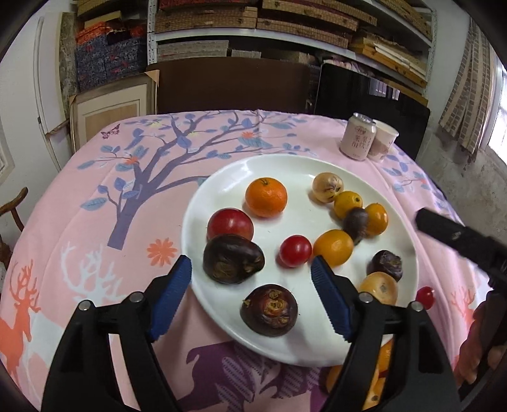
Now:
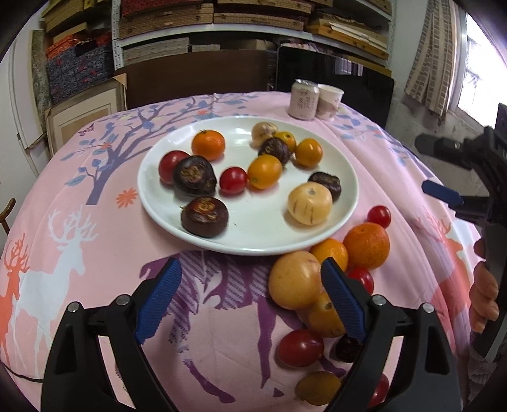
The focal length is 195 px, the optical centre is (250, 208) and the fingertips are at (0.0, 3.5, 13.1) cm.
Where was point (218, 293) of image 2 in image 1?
[276, 384]
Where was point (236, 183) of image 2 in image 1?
[300, 257]
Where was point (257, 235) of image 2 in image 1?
[322, 335]
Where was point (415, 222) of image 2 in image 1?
[451, 297]
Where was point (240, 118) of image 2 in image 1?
[297, 158]
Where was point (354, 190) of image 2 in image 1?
[414, 277]
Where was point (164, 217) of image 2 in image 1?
[212, 302]
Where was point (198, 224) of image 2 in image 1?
[265, 325]
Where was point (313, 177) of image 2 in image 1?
[379, 258]
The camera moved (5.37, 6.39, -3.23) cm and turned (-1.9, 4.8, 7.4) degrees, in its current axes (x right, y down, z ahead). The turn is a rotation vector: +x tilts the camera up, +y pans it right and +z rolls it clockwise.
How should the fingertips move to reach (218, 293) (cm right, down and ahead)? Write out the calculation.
Same point in image 1: (276, 384)
Lens distortion: too large to triangulate
Depth by eye ~ 14.4 cm
Right of the camera ~ -2.6 cm
Down from the camera ~ 6.7 cm
Offset = (right, down, depth) - fingertips = (-2.6, 6.7, 14.4) - (0.0, 3.5, 13.1) = (-2.6, 3.2, 1.3) cm
Between the fingers? no
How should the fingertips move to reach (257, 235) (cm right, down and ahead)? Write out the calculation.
Same point in image 1: (322, 335)
Lens distortion: too large to triangulate
Depth by eye ~ 17.3 cm
Right of the camera = (x - centre x) * depth / focal length = (257 - 250) * 17.3 / 195 = 0.6 cm
Down from the camera = (y - centre y) * depth / focal length = (235 - 208) * 17.3 / 195 = 2.4 cm
Offset = (right, down, depth) - fingertips = (0.6, 2.4, 17.3) - (0.0, 3.5, 13.1) = (0.6, -1.1, 4.2) cm
Between the fingers? no
